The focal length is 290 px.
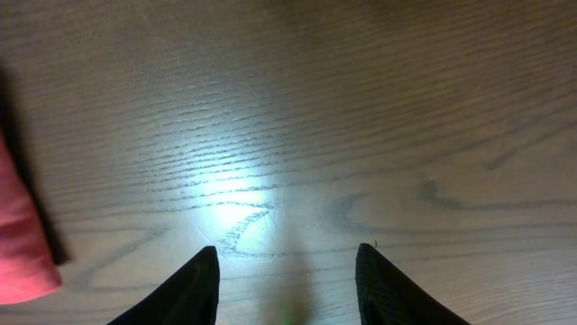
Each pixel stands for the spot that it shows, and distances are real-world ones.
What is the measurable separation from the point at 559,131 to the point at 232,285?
293 millimetres

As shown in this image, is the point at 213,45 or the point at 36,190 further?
the point at 36,190

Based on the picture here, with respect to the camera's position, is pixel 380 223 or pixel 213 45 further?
pixel 380 223

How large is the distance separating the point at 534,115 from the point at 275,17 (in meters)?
0.199

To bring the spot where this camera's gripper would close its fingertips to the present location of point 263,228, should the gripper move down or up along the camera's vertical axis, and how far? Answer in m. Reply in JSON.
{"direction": "down", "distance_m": 0.021}

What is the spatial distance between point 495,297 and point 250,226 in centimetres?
25.7

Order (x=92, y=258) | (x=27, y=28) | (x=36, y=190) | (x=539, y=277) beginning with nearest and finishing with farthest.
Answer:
(x=27, y=28) < (x=36, y=190) < (x=92, y=258) < (x=539, y=277)

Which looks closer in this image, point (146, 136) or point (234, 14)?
point (234, 14)

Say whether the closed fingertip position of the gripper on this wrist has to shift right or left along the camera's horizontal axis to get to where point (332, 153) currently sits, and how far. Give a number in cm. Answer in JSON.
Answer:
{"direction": "right", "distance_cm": 3.5}

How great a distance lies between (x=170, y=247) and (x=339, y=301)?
0.165 metres

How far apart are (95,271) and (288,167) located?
194mm

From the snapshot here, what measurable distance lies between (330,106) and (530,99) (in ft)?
0.474

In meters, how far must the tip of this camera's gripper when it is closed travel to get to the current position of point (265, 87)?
0.133

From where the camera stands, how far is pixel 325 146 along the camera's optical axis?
215 millimetres

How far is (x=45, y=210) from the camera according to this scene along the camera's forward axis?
0.744ft

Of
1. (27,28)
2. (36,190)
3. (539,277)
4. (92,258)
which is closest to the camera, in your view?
(27,28)

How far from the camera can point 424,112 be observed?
0.682ft

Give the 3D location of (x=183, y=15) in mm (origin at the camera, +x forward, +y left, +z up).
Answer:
(177, 62, 89)

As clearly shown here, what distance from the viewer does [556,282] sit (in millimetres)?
283

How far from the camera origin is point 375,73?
0.196m

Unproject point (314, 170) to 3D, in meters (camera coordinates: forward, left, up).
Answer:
(0.223, -0.021, -0.007)

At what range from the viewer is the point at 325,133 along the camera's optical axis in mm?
211

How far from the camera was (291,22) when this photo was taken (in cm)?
18.1

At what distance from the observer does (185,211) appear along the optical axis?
23.3cm

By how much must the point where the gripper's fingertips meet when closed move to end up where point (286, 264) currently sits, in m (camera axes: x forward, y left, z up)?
(0.164, -0.001, -0.056)

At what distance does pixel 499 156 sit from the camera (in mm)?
225

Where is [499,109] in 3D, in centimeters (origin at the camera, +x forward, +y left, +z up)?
(20.9, -15.4, 3.7)
